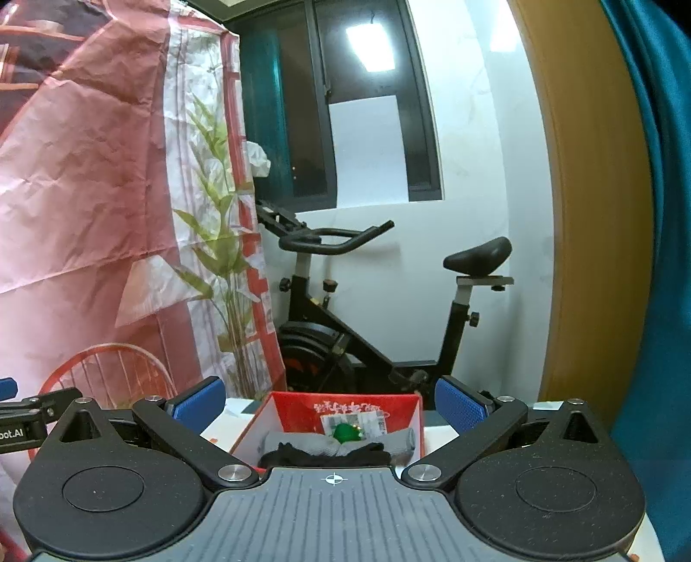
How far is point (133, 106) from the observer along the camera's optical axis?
51.7 centimetres

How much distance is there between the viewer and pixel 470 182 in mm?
1180

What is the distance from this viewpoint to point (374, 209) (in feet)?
4.388

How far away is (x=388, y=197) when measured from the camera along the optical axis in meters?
1.425

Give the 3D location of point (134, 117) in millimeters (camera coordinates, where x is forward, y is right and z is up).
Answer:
(528, -432, 407)

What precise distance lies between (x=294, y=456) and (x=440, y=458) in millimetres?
516

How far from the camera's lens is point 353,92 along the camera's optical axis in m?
1.347

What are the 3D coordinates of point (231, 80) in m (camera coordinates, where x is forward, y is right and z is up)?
(0.868, -0.334, 0.753)

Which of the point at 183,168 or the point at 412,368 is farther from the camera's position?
the point at 412,368

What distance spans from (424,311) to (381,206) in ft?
1.611

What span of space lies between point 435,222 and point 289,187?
788mm

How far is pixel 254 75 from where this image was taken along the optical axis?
4.987 ft

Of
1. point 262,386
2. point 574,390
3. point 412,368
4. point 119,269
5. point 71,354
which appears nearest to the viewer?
point 71,354

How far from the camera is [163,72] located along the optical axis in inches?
22.81

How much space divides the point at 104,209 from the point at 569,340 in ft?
3.629

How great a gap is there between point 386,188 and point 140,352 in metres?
1.236

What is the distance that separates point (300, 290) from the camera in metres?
1.208

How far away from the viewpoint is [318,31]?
1.291m

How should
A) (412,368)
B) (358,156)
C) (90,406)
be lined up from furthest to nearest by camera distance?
(358,156) > (412,368) > (90,406)

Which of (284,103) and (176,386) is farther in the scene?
(284,103)

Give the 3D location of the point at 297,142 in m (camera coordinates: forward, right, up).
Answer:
(1.542, -0.172, 0.838)

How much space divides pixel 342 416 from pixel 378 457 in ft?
0.529
